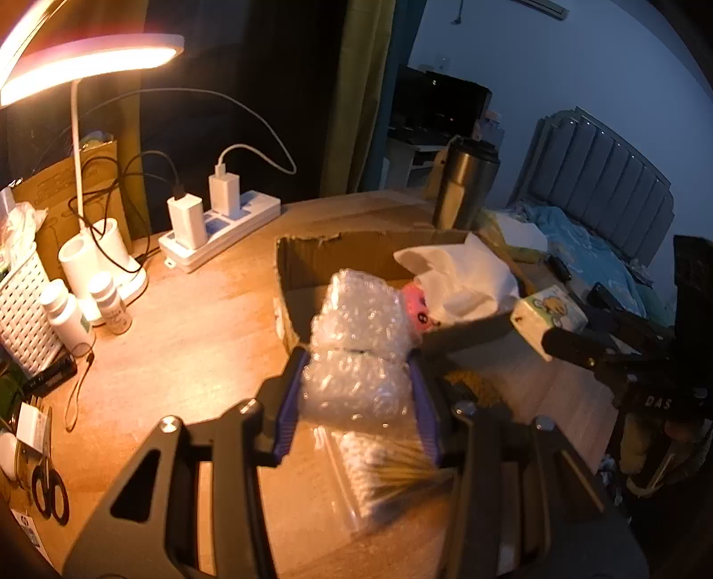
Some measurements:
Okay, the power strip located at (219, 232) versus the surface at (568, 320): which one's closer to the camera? the surface at (568, 320)
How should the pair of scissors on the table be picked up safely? Grasp them by the handles and keep clear of the blades.
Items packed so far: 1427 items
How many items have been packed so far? So far, 1427 items have been packed.
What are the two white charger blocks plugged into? A white power strip
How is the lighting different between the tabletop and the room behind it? The tabletop is lit by a warm, bright lamp, while the room behind is dim and bluish.
